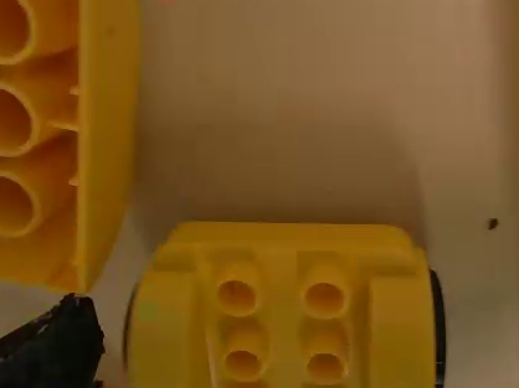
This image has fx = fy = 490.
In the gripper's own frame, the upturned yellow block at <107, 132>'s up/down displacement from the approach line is 38 mm up.
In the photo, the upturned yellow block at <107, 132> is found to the left of the gripper.
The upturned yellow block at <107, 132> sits 84 mm from the camera.
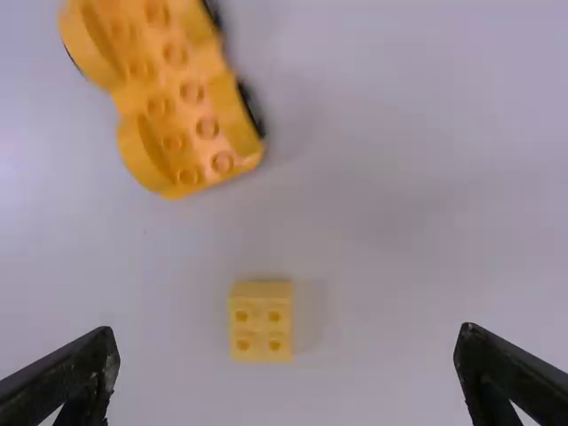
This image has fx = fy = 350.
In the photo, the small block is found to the left of the gripper.
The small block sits 168 mm from the camera.
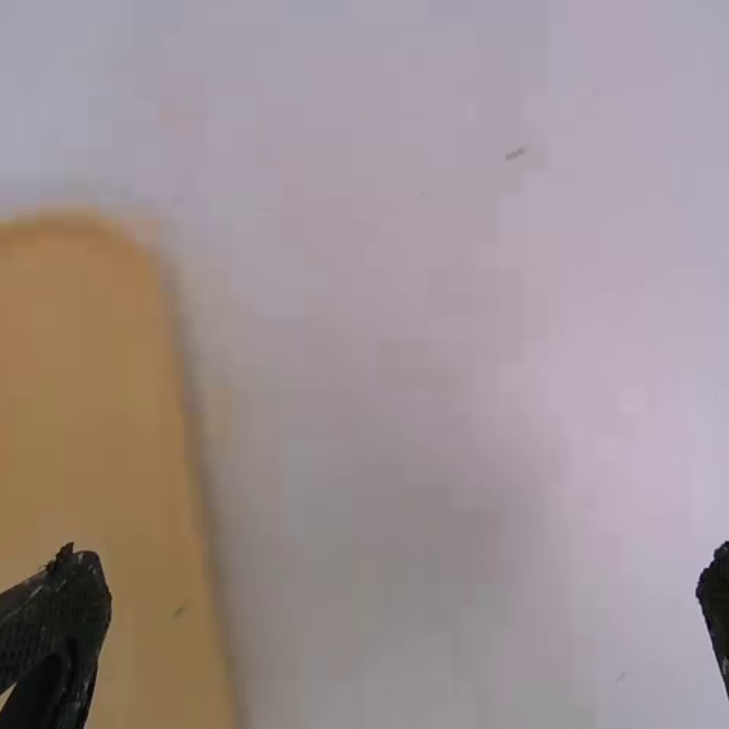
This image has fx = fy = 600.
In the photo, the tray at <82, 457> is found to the left of the gripper.
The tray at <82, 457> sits 188 mm from the camera.
